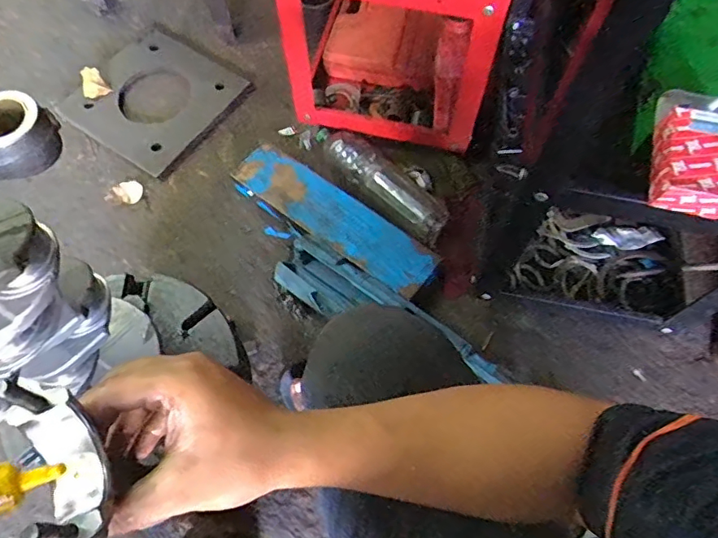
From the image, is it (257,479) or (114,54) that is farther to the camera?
(114,54)

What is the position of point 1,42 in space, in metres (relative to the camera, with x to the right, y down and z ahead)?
(-0.784, -0.496, 1.156)

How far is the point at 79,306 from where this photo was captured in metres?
0.456

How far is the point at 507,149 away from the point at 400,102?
0.743 feet

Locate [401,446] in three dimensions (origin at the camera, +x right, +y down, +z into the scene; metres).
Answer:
(0.027, 0.114, 0.343)

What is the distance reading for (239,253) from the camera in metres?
1.006

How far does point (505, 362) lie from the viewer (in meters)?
1.014

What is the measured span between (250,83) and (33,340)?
809 millimetres

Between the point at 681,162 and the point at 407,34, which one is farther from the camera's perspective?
the point at 407,34

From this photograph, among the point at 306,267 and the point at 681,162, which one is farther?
the point at 306,267

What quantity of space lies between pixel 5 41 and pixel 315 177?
2.573ft

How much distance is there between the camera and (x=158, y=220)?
1018mm

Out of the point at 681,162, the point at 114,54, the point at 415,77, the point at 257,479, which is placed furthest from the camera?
the point at 114,54

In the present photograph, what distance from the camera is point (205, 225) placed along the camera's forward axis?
40.21 inches

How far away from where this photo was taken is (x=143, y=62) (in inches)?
46.04

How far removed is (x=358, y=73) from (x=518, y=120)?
332mm

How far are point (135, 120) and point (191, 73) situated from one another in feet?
0.525

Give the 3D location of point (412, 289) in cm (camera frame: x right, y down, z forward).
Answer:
(9.4, 3.6, 94.1)

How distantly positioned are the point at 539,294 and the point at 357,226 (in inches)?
13.36

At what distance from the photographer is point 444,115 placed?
0.948 metres

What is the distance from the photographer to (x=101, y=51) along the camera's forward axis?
1.184m

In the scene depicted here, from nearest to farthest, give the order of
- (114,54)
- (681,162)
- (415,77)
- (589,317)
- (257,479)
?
(257,479) → (681,162) → (589,317) → (415,77) → (114,54)

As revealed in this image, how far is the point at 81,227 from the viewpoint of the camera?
985 mm
